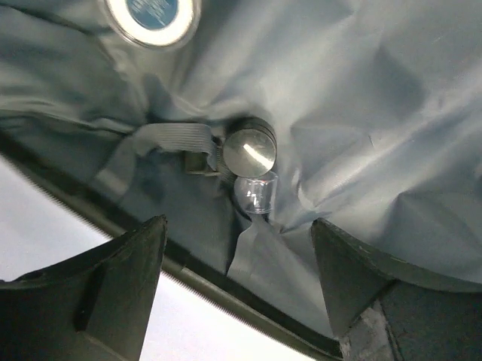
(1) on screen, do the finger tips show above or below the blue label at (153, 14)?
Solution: below
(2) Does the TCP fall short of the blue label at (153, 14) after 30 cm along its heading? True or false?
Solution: false
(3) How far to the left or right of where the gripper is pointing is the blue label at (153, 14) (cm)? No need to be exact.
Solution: 6 cm left
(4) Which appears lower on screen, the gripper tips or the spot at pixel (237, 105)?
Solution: the gripper tips
